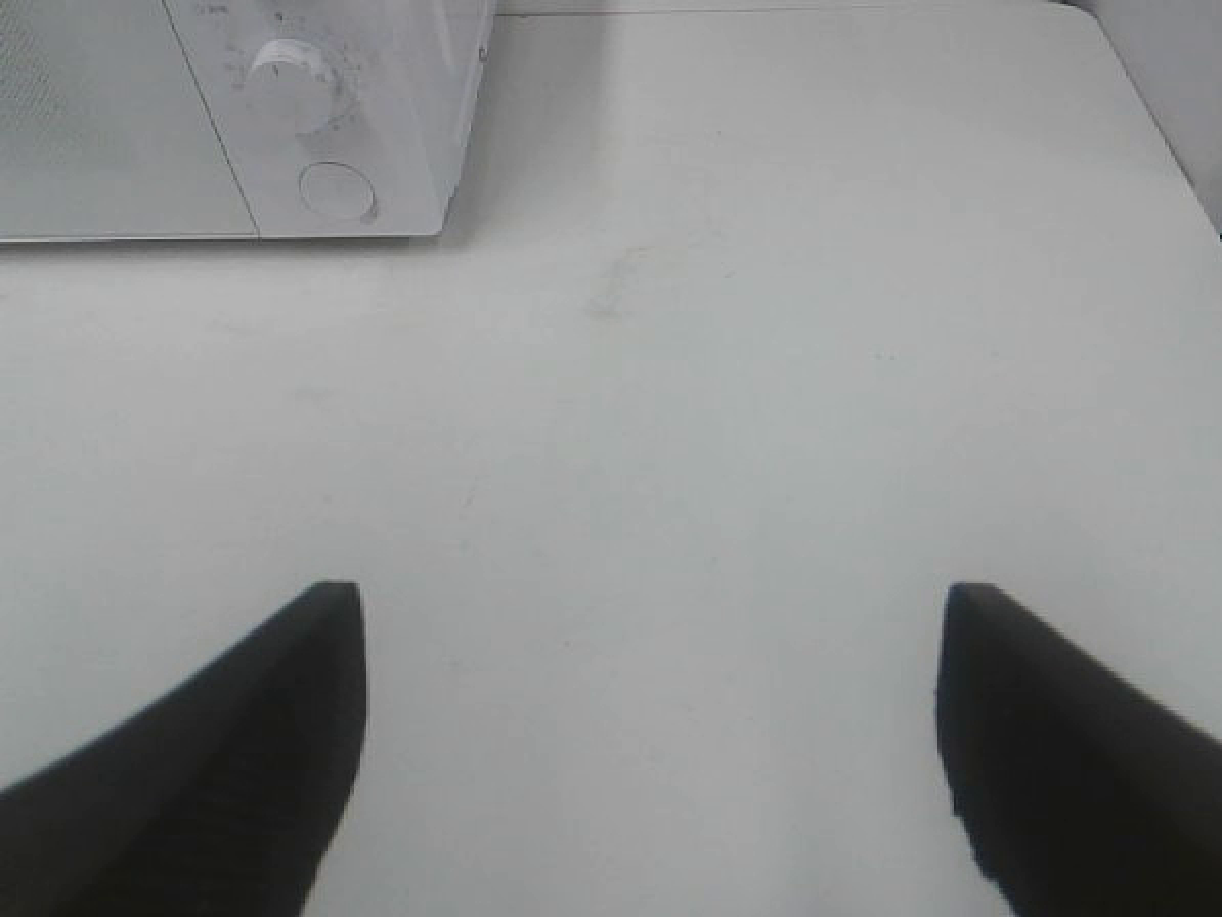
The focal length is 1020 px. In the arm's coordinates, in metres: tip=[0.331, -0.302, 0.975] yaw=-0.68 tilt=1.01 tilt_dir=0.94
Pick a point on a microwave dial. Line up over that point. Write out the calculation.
Microwave dial: at (289, 68)
Going straight down, the gripper lands: below the image
Gap right in the image ~ -0.157 m
Gap up in the image ~ 0.319 m
Image right, in the arm's axes = (cos(yaw), sin(yaw)) = (cos(-0.68), sin(-0.68)) = (0.778, -0.629)
Image up, in the arm's axes = (-sin(yaw), cos(yaw)) = (0.629, 0.778)
Move = gap right * image right + gap up * image up = -0.157 * (0.778, -0.629) + 0.319 * (0.629, 0.778) = (0.079, 0.347) m
Goal = tip + move = (0.331, -0.302) + (0.079, 0.347) = (0.410, 0.045) m
Length of the move = sqrt(0.079**2 + 0.347**2) = 0.356 m
Lined up before the move (within 0.02 m)? 0.356 >= 0.02, so no
